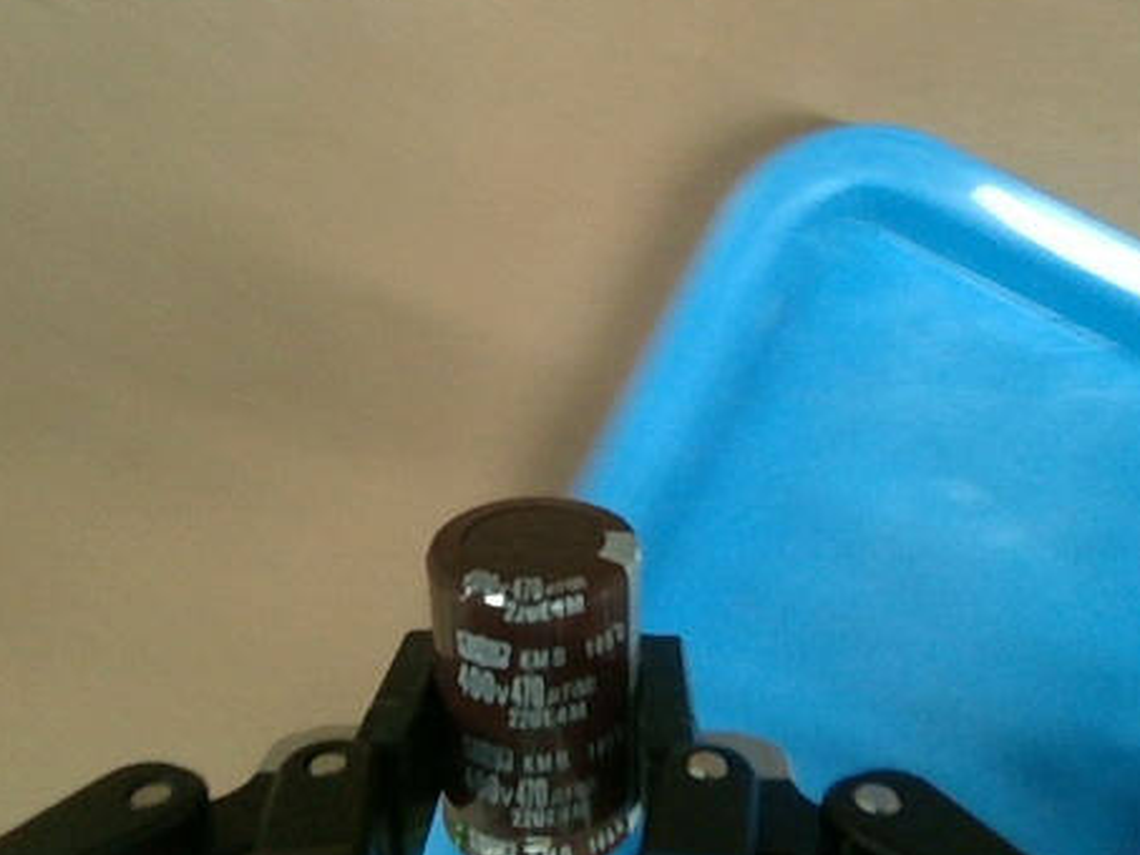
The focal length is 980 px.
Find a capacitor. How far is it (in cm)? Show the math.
Pixel: (534, 697)
Edge pixels: (439, 687), (635, 687)
Size in the image = 635 - 439 = 196 px
Physical size ≈ 2.7 cm
Distance from the camera = focal length × physical size / size in the image = 980 × 2.7 / 196 = 13.5 cm
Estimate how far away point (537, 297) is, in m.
0.269
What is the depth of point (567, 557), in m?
0.133
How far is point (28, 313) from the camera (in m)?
0.283
